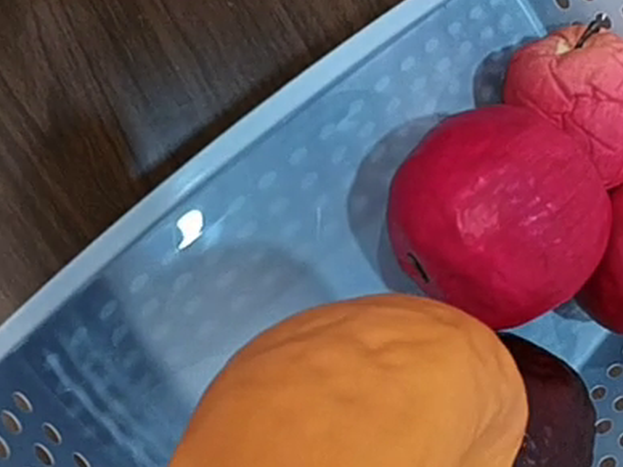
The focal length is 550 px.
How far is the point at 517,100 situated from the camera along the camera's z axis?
19.7 cm

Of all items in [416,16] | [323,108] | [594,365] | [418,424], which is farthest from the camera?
[594,365]

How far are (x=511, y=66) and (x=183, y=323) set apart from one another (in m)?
0.160

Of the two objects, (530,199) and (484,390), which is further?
(530,199)

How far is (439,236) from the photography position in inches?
6.35

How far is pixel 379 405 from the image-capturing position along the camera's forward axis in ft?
0.260

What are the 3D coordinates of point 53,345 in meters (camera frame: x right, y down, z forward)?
(-0.092, 0.040, 0.177)

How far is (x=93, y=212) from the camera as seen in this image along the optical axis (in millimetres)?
183

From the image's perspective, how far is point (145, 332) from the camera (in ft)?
0.618

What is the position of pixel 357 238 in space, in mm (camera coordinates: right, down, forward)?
(18, 2, 211)

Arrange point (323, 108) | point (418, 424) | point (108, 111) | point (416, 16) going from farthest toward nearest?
point (323, 108) → point (108, 111) → point (416, 16) → point (418, 424)

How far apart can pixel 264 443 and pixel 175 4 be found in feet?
0.542

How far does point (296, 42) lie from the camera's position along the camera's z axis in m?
0.201

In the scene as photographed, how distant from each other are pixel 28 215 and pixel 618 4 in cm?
24.1

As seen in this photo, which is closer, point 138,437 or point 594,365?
point 138,437

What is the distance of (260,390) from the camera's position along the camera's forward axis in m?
0.083

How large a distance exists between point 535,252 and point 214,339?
116 millimetres

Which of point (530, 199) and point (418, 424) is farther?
point (530, 199)

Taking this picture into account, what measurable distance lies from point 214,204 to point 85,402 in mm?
87

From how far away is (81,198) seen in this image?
0.181 meters

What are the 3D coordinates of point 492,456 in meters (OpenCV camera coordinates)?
(0.038, 0.046, 0.103)

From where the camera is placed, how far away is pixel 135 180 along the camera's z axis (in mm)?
187

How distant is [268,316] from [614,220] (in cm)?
14.3
